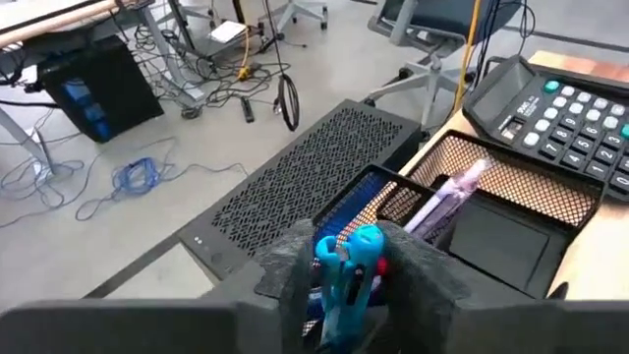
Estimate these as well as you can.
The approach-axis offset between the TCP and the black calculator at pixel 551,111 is 19 centimeters.
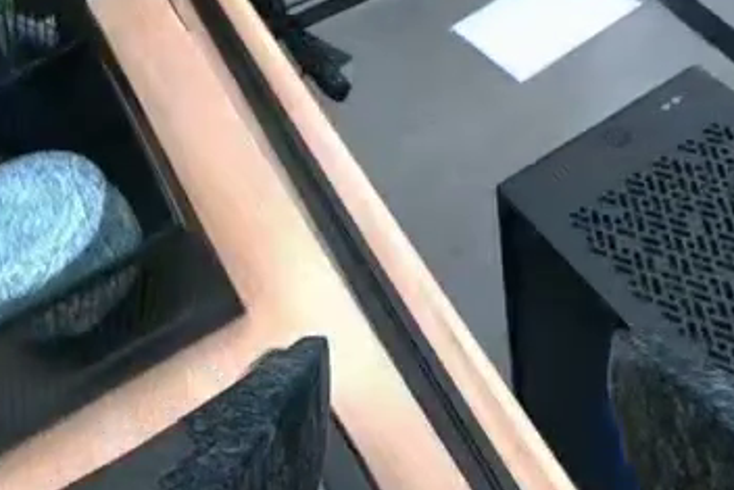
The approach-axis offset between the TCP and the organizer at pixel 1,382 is 10 centimeters.
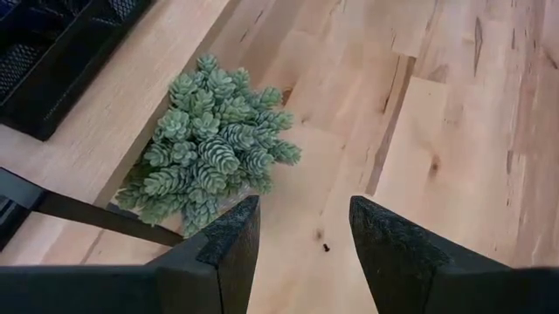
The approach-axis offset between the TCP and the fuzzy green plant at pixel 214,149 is 8 centimeters.
